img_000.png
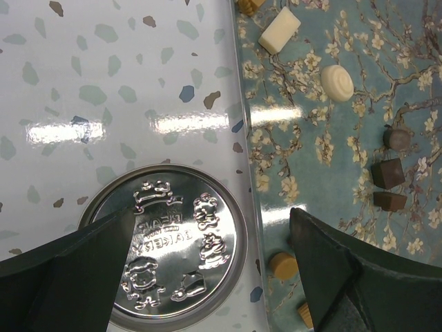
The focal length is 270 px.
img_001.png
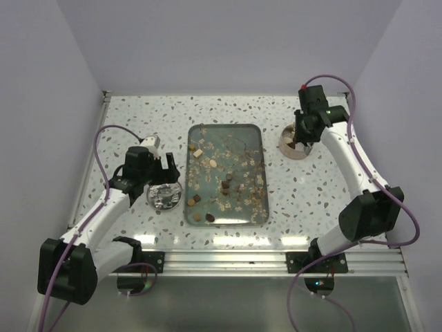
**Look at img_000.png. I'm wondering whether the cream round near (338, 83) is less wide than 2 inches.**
yes

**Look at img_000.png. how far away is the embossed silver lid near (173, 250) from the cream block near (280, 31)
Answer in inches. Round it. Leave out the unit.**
8

